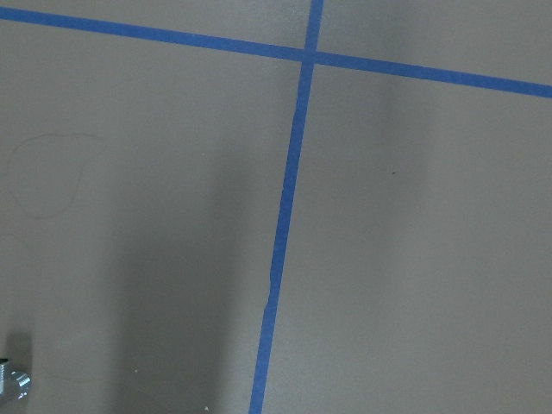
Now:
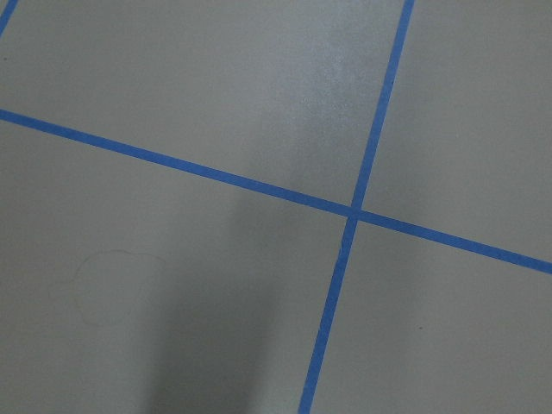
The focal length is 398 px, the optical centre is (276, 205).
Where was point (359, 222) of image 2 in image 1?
[316, 65]
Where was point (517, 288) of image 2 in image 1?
[499, 117]
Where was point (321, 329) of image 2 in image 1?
[285, 188]
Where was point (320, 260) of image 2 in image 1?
[276, 114]
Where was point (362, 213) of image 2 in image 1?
[319, 55]
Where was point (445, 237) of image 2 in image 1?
[415, 70]
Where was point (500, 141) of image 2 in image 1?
out of view
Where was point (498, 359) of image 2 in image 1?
[480, 195]
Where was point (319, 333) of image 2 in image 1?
[284, 193]
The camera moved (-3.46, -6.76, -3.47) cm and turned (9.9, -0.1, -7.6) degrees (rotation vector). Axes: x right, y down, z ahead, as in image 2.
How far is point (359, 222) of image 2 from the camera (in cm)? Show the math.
Match in image 1: (316, 65)
Lens distortion: small
Without the rotation = (316, 65) rotated by (-9.9, 0.1, 7.6) degrees = (328, 145)
Shift in y = 145 - 222 = -77 px
Pixels from centre = 145 - 205 = -60 px
Depth = (focal length · move down - pixels from centre · move ahead) / shift = (398 · (-6.76) - (-60) · (-3.47)) / (-77) = (-2690.48 - 208.2) / (-77) = -2898.68 / (-77) = 37.6 cm
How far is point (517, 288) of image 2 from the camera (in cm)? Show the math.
Match in image 1: (499, 117)
Lens distortion: small
Without the rotation = (499, 117) rotated by (-9.9, 0.1, 7.6) degrees = (501, 216)
Shift in y = 216 - 288 = -72 px
Pixels from centre = 216 - 205 = 11 px
Depth = (focal length · move down - pixels from centre · move ahead) / shift = (398 · (-6.76) - 11 · (-3.47)) / (-72) = (-2690.48 - (-38.17)) / (-72) = -2652.31 / (-72) = 36.8 cm
